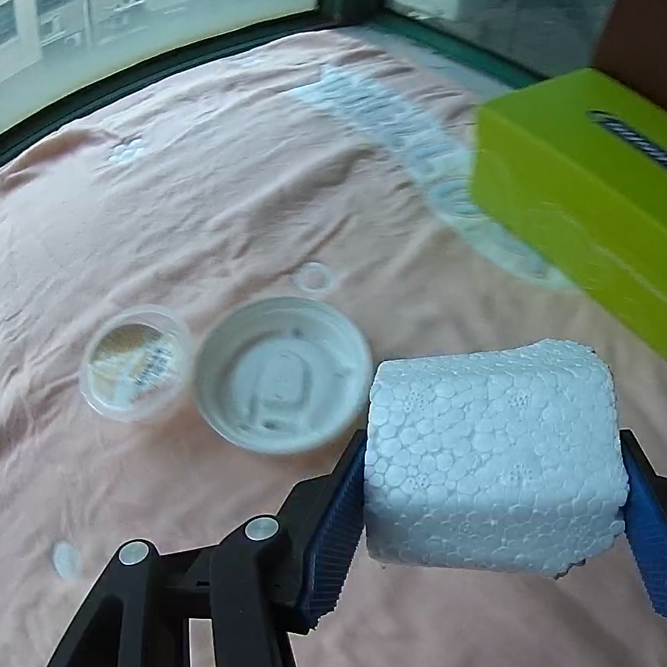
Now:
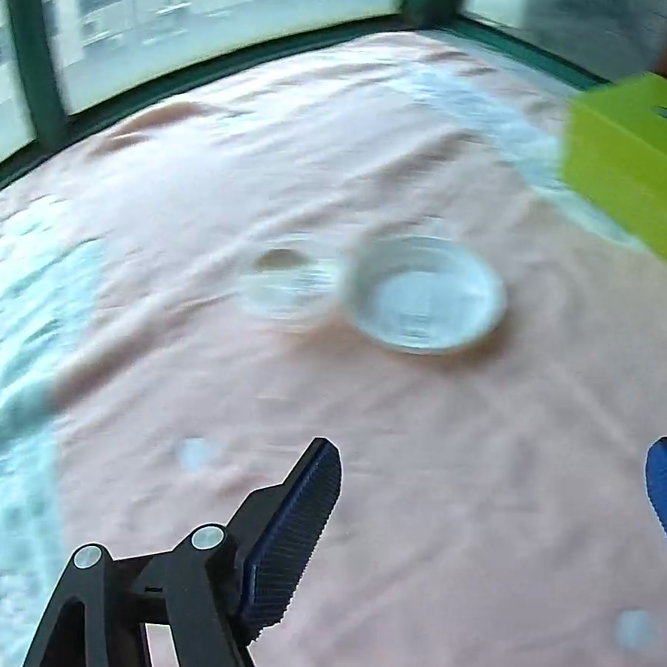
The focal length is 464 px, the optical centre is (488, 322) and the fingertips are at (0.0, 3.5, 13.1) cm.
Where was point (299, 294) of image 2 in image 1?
[138, 385]
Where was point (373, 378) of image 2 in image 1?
[228, 479]
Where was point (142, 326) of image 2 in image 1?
[10, 412]
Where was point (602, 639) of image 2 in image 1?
out of view
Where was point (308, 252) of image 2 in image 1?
[156, 326]
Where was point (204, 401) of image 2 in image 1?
[69, 501]
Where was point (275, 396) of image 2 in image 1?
[131, 500]
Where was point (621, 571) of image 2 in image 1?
out of view
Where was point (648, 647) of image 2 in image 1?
out of view
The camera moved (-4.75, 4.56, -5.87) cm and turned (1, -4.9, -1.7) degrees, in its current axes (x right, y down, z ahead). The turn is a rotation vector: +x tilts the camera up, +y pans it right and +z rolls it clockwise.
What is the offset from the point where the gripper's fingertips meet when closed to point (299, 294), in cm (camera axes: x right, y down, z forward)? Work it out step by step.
Match in image 1: (138, 385)
Lens distortion: too large to triangulate
Depth by eye ≈ 24.8 cm
Right of the camera ≈ -10.8 cm
Down from the camera ≈ -1.6 cm
Offset = (right, down, depth) − fingertips = (-10.8, -1.6, 24.8) − (0.0, 3.5, 13.1) = (-10.8, -5.1, 11.7) cm
If I closed now, would that point be between the fingertips? no
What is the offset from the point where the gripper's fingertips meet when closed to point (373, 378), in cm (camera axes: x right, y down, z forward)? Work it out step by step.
Match in image 1: (228, 479)
Lens distortion: too large to triangulate
Depth by eye ≈ 26.2 cm
Right of the camera ≈ -6.7 cm
Down from the camera ≈ 3.3 cm
Offset = (right, down, depth) − fingertips = (-6.7, 3.3, 26.2) − (0.0, 3.5, 13.1) = (-6.7, -0.2, 13.1) cm
If I closed now, would that point be between the fingertips? no
